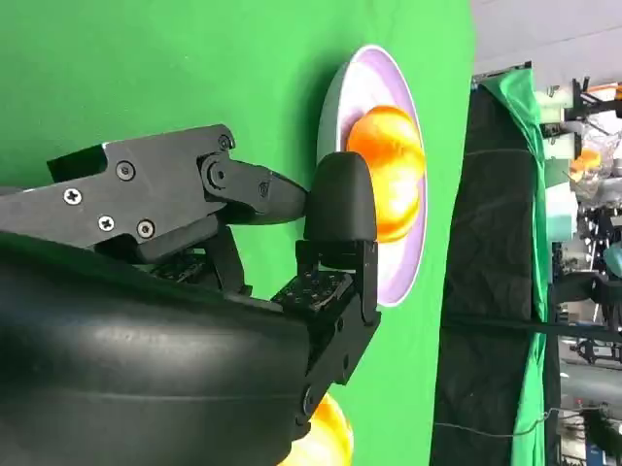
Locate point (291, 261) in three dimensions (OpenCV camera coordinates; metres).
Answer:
(-0.014, 0.017, 0.260)

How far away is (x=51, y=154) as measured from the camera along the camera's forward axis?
0.130 meters

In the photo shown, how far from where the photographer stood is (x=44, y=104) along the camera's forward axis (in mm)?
128

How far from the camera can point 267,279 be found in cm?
23.5

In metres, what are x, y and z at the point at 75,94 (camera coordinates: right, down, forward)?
(-0.085, -0.052, 0.136)

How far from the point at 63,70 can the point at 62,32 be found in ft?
0.043

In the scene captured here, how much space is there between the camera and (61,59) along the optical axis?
0.132 meters

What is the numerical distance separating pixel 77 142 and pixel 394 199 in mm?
202

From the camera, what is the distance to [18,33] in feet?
0.396

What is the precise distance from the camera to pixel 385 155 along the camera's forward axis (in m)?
0.266

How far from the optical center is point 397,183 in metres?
0.273

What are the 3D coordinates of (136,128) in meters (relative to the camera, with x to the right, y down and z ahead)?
(-0.072, -0.045, 0.157)

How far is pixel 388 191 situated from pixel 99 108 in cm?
18.8

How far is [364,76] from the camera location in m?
0.316

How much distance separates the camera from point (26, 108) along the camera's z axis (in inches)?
4.85

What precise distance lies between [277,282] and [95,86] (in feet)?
0.483
